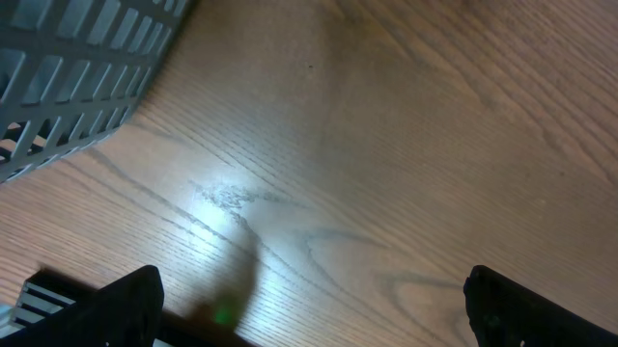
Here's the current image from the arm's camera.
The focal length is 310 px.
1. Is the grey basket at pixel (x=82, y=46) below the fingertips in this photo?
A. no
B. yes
A.
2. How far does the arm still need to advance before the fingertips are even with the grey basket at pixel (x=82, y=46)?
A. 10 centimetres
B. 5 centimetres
A.
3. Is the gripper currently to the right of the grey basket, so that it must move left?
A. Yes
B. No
A.
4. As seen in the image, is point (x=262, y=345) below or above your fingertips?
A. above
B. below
B.
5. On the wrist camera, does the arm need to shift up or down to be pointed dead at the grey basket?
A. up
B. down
A.
